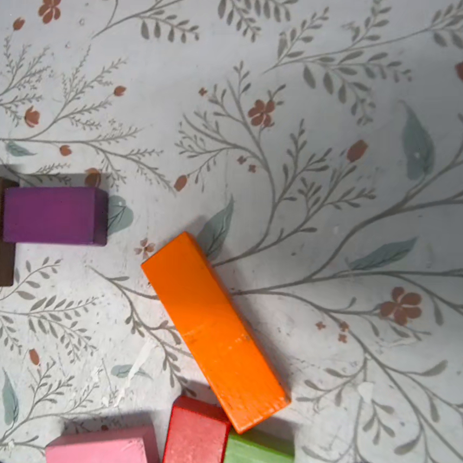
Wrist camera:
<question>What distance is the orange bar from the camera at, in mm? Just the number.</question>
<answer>174</answer>
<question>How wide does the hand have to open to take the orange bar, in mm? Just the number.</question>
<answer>28</answer>
